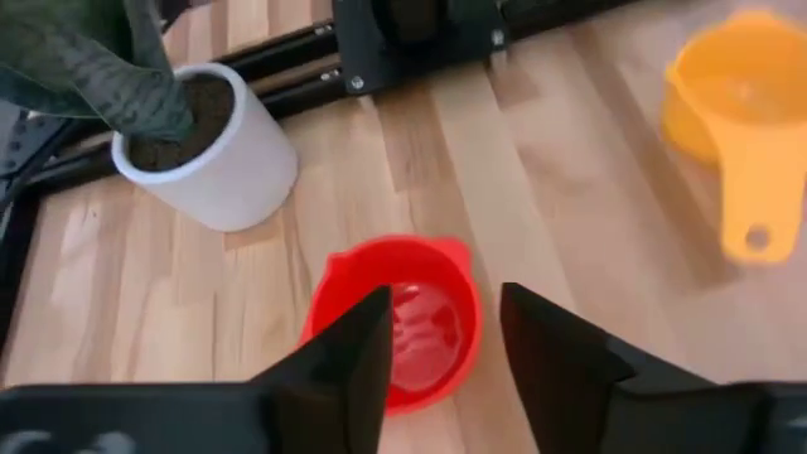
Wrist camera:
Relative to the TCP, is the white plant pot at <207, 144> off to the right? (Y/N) N
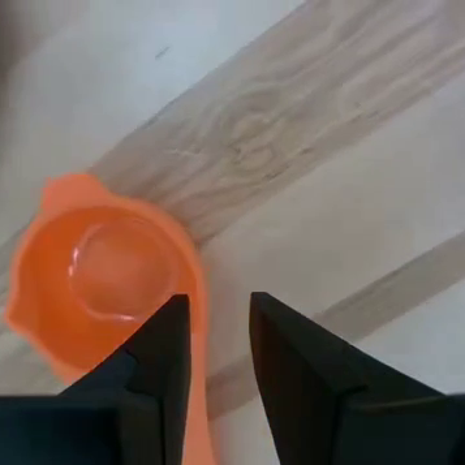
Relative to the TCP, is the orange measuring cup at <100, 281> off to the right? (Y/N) N
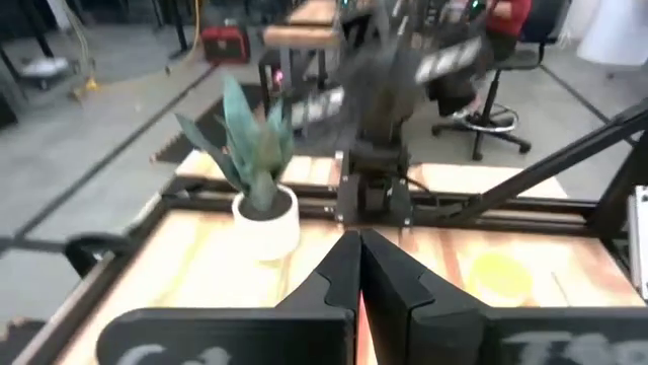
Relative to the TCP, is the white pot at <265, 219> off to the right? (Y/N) N
